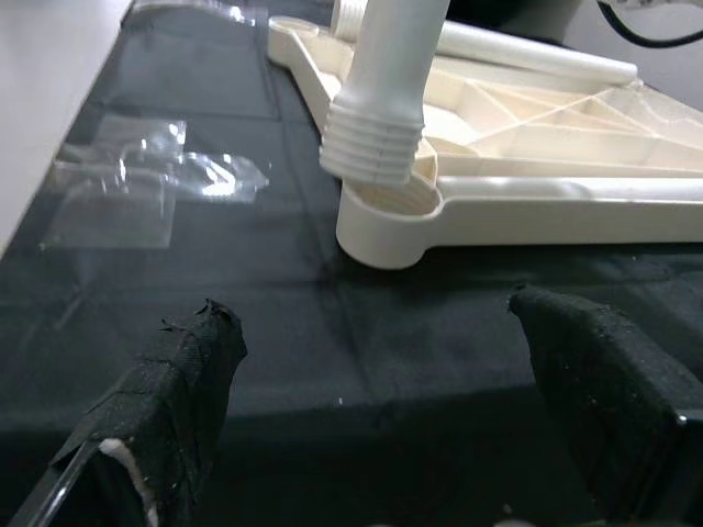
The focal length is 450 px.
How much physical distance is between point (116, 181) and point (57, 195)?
30 millimetres

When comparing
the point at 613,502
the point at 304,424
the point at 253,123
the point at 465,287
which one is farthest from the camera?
the point at 253,123

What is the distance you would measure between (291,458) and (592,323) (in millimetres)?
130

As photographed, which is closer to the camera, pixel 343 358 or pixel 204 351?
pixel 204 351

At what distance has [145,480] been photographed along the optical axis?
0.06 m

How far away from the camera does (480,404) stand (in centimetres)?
19.7

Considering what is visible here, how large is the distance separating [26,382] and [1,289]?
48 millimetres

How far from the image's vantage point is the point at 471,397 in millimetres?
198

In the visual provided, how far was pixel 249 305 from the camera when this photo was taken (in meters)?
0.20

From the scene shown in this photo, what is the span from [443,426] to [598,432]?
0.406ft

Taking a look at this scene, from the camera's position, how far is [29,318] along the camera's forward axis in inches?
6.71

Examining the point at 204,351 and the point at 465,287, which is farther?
the point at 465,287

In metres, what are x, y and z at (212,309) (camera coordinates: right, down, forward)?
(-0.030, 0.009, 0.094)

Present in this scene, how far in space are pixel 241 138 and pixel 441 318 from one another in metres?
0.19

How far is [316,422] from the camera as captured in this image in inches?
7.00

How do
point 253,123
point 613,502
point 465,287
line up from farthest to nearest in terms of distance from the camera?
1. point 253,123
2. point 465,287
3. point 613,502

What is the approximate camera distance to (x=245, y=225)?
245 millimetres

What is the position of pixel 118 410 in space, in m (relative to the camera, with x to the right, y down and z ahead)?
(-0.034, 0.021, 0.063)

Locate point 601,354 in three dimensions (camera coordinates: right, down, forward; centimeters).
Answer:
(4.0, 1.5, 7.3)

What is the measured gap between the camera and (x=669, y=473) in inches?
2.39

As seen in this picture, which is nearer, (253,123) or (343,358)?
(343,358)

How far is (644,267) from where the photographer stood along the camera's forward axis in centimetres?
29.7

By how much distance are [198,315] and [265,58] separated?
437 millimetres
